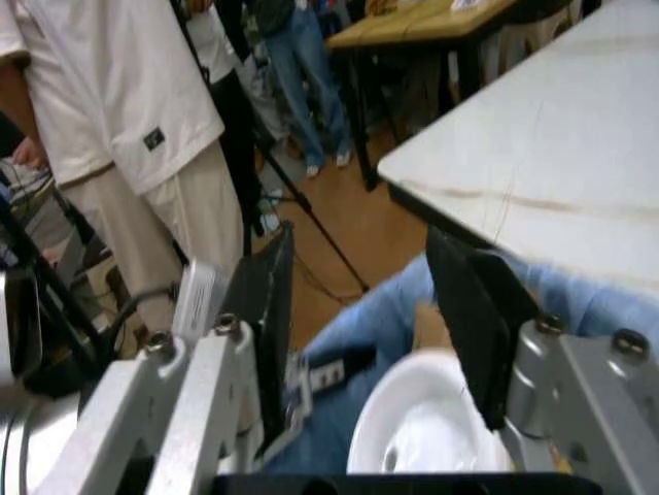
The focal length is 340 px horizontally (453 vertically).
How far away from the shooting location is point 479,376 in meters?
0.10

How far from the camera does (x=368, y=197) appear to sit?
2126 millimetres

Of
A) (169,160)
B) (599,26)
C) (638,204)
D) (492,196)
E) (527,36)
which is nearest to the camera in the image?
(638,204)

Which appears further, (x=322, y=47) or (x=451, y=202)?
(x=322, y=47)

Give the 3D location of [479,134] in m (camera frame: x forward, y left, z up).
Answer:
(0.521, -0.241, 0.135)

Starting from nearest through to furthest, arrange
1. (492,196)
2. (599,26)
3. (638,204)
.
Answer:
(638,204), (492,196), (599,26)

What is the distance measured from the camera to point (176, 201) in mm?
956

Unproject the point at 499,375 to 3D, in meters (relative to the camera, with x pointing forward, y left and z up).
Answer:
(0.089, -0.047, -0.026)

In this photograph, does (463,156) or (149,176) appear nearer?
(463,156)

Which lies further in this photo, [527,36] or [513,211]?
[527,36]

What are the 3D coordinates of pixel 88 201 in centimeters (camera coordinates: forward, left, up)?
(100.5, 72.6, 10.9)

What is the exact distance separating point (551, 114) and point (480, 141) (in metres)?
0.10

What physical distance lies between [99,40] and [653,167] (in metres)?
1.05

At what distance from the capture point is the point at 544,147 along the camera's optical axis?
43.8 cm

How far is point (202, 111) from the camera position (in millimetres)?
920

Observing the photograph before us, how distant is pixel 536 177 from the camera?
40.4 centimetres

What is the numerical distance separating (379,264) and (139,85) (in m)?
1.17

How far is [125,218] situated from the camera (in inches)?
41.03

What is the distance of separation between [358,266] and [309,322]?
13.37 inches

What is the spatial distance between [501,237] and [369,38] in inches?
53.87

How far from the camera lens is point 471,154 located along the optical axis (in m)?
0.49

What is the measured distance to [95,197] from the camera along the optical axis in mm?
1003

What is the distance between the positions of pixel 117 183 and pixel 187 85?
34.1 centimetres
